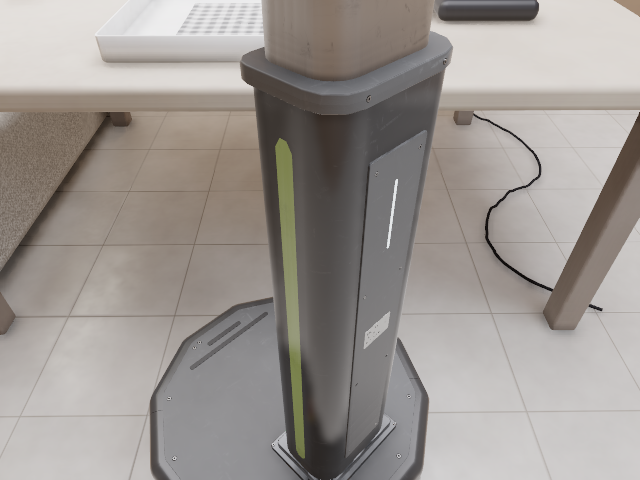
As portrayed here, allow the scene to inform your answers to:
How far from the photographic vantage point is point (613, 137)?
210.1cm

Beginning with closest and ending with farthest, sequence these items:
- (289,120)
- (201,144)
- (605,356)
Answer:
(289,120) < (605,356) < (201,144)

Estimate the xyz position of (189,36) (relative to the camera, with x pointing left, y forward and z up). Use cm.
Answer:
(23.0, 83.9, 35.9)

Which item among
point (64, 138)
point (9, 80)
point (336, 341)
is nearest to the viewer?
point (336, 341)

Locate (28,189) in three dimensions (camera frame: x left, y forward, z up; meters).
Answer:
(0.966, 1.578, 0.167)

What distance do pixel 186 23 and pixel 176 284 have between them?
74.8 centimetres

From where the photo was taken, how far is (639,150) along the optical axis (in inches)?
37.27

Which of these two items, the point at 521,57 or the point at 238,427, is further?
the point at 521,57

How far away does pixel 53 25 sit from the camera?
1028 millimetres

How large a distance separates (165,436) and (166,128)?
1.633 m

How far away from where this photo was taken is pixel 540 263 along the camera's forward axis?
1.510 meters

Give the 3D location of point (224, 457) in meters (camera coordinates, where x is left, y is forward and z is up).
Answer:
(0.159, 0.794, -0.363)

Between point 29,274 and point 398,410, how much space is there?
1.222 meters

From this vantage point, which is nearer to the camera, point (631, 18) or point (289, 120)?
point (289, 120)

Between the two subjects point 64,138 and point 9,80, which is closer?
point 9,80

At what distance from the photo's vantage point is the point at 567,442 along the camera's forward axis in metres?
1.080

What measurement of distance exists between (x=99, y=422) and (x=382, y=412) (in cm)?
72.3

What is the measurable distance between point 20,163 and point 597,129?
231.9 cm

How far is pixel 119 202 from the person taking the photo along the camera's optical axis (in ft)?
5.719

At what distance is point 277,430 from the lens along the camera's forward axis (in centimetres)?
83.0

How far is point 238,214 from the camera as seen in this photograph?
1.692 meters

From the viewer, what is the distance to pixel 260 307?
1.038 m

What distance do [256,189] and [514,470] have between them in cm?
123.0
